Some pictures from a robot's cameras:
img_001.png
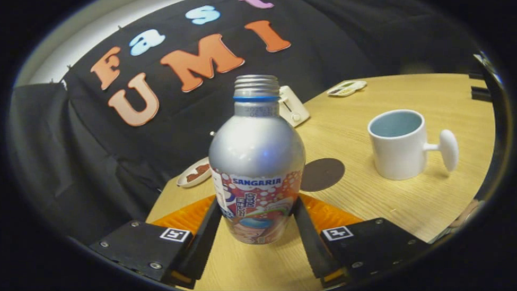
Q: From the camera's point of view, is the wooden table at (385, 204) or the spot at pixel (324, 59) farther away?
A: That would be the spot at pixel (324, 59).
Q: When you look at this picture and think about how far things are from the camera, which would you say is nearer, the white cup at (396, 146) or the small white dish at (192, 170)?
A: Should be the white cup.
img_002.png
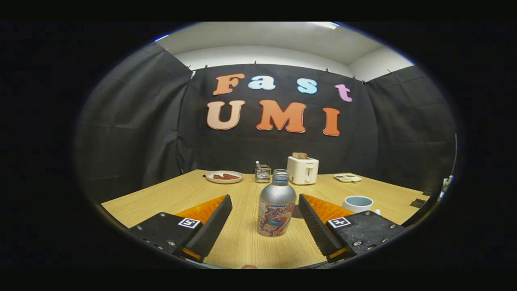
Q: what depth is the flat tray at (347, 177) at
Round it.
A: Approximately 66cm.
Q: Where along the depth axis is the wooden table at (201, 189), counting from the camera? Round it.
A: The wooden table at (201, 189) sits about 49cm away.
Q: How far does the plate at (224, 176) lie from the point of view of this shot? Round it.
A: Close to 69cm.
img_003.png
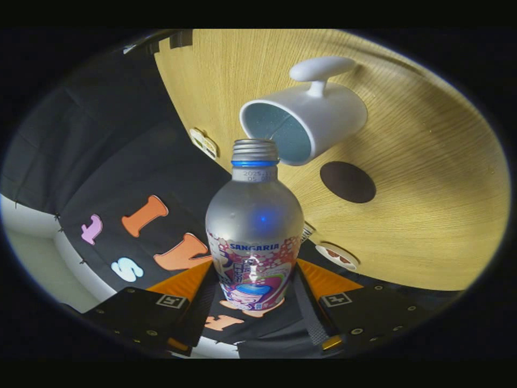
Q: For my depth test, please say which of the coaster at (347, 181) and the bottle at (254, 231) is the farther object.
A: Looks like the coaster.
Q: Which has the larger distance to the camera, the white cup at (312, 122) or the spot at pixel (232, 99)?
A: Looks like the spot at pixel (232, 99).
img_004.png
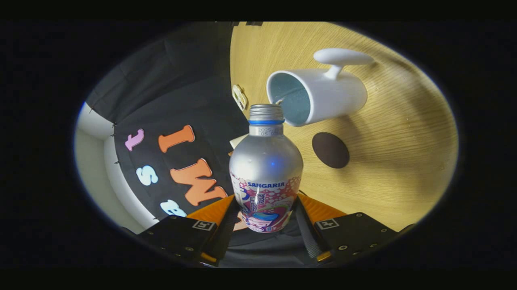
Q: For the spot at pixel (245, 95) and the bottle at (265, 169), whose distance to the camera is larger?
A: My answer is the spot at pixel (245, 95).
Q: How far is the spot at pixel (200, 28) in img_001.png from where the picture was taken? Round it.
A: The depth is 58cm.
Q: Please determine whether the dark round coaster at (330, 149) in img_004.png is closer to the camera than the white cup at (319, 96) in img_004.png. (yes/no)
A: no
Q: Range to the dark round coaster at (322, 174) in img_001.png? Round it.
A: Close to 27cm.
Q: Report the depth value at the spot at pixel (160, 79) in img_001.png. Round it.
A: Maybe 64cm.
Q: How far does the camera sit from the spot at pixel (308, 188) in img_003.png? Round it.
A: Close to 31cm.
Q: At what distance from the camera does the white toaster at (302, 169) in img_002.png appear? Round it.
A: Roughly 59cm from the viewpoint.
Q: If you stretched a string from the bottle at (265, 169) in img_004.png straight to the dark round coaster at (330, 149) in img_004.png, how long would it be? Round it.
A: Roughly 18cm.
